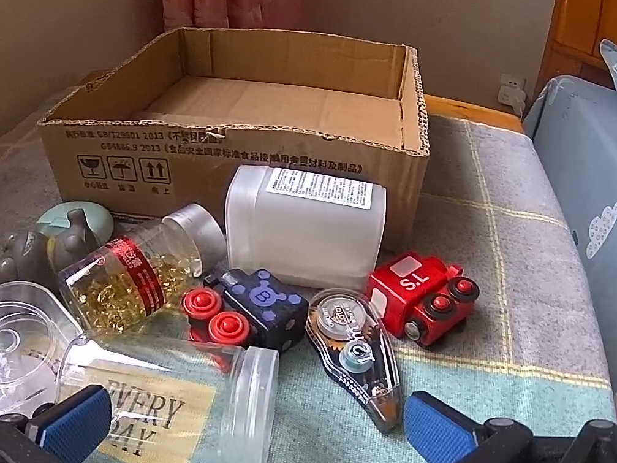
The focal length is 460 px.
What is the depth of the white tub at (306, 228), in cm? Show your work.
True span ≈ 8.3 cm
Edges: (225, 215), (381, 242)
Span in the image = √((381 − 225)² + (242 − 215)²) = 158 px
Depth = focal length × true span / span in the image = 460 × 8.3 / 158 = 24.2 cm
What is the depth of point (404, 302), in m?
0.23
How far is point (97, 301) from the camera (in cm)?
22.3
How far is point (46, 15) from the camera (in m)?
0.46
